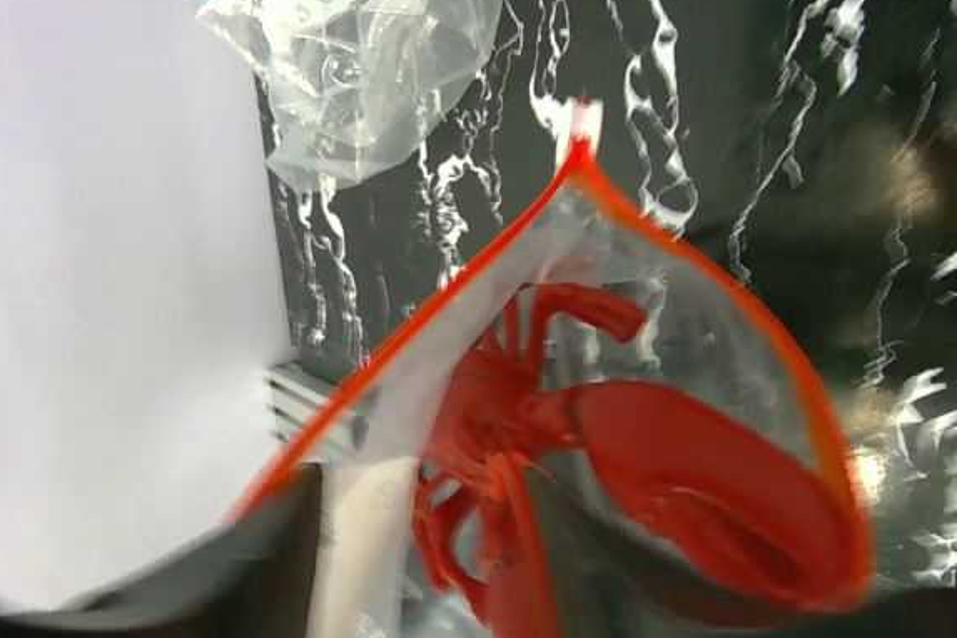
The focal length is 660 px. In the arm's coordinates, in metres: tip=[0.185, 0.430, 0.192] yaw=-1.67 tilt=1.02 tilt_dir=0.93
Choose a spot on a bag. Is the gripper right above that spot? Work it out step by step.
Bag: pixel (361, 67)
Where the gripper would land: (809, 335)
Error right in the picture: about -0.210 m
Error up in the picture: about 0.098 m
Picture right, in the arm's axes = (cos(yaw), sin(yaw)) = (cos(-1.67), sin(-1.67)) = (-0.099, -0.995)
Picture up, in the arm's axes = (-sin(yaw), cos(yaw)) = (0.995, -0.099)
Move = error right * picture right + error up * picture up = -0.210 * (-0.099, -0.995) + 0.098 * (0.995, -0.099) = (0.118, 0.199) m
Goal = tip + move = (0.185, 0.430) + (0.118, 0.199) = (0.303, 0.629) m
Length of the move = sqrt(0.118^2 + 0.199^2) = 0.231 m
Lined up (within 0.02 m)? 0.231 >= 0.02, so no
